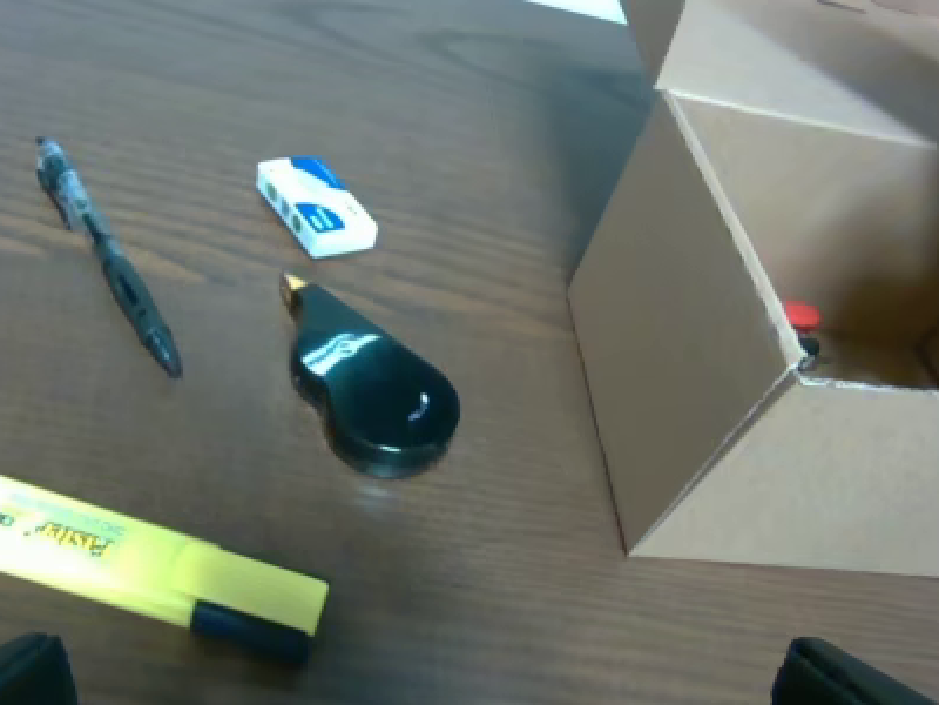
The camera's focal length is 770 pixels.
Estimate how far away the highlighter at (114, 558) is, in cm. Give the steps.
Actual size ~ 2.3 cm
Edge pixels: (101, 600), (128, 517)
Size in pixels = sqrt((128 - 101)**2 + (600 - 517)**2) = 87 px
Distance from the camera = focal length * actual size / size in pixels = 770 * 2.3 / 87 = 20.4 cm
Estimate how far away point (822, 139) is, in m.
0.286
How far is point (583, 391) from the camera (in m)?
0.309
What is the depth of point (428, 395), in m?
0.263
